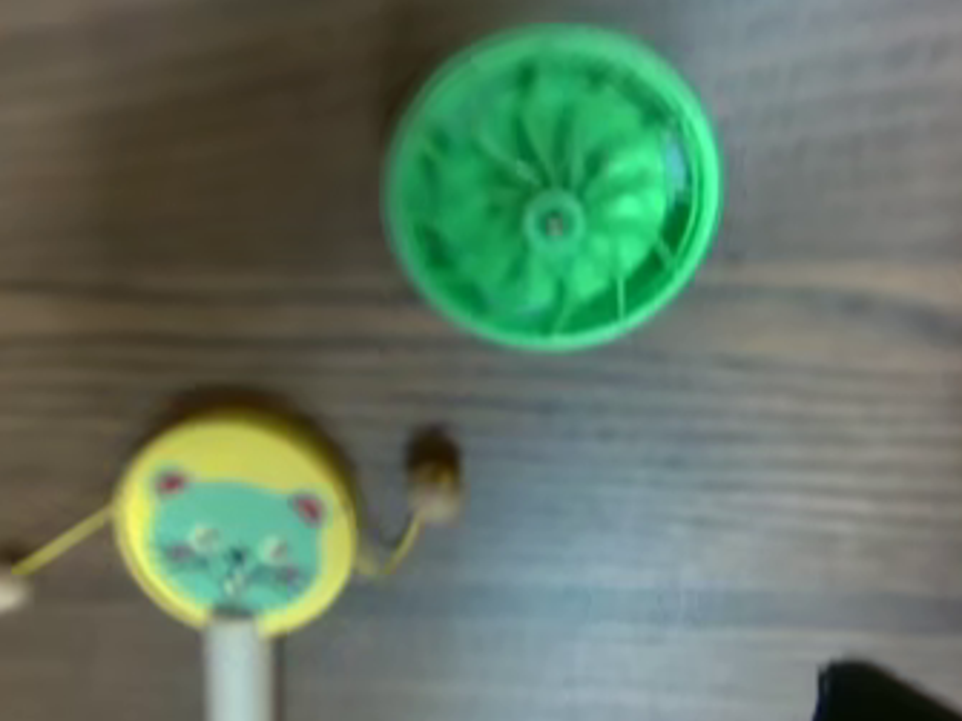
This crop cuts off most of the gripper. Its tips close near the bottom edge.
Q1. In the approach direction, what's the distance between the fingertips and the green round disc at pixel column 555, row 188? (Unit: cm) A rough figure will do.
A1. 7 cm

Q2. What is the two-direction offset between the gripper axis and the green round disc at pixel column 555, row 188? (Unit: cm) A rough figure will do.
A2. Right: 3 cm; up: 3 cm

